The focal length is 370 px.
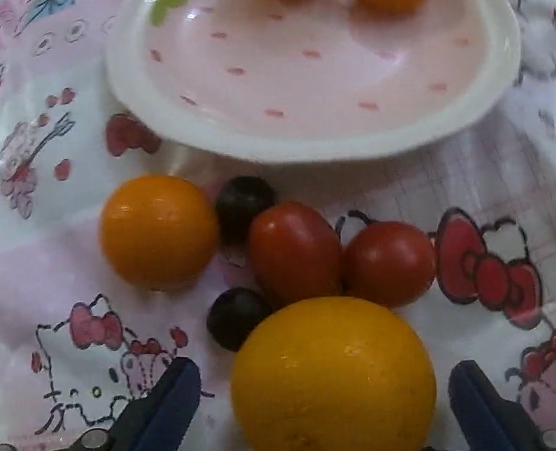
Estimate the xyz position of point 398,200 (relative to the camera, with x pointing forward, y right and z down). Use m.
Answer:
(0.139, 0.047, -0.010)

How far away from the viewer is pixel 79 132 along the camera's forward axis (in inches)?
6.04

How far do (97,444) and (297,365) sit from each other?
54 mm

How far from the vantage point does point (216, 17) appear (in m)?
0.18

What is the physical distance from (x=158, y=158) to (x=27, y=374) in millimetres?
112

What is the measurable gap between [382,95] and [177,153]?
0.09 meters

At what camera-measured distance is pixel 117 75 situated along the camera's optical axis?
0.14 metres

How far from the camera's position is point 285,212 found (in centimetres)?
12.1

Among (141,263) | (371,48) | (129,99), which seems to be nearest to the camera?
(141,263)

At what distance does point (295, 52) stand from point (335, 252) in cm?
10.7

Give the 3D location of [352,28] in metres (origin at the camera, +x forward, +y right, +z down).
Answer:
(0.170, 0.035, -0.104)

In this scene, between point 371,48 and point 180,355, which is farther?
point 371,48

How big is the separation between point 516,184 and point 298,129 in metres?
0.10

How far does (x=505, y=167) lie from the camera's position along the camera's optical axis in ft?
0.44

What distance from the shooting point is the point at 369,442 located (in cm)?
8.0

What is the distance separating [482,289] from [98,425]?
0.531 feet

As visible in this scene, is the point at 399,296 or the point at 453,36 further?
the point at 453,36

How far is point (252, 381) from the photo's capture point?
9.4cm

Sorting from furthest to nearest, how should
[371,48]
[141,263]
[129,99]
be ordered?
[371,48] > [129,99] > [141,263]

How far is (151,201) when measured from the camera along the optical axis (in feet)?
0.37

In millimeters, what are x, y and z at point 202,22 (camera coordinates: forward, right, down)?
(179, -44, -113)

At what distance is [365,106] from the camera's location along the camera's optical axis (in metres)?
0.15
